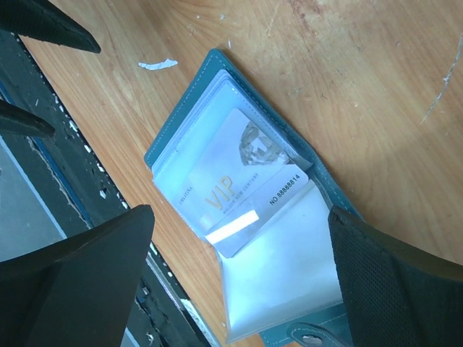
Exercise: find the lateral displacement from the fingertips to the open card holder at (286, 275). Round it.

right 1 in

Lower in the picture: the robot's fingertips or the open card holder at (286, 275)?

the open card holder at (286, 275)

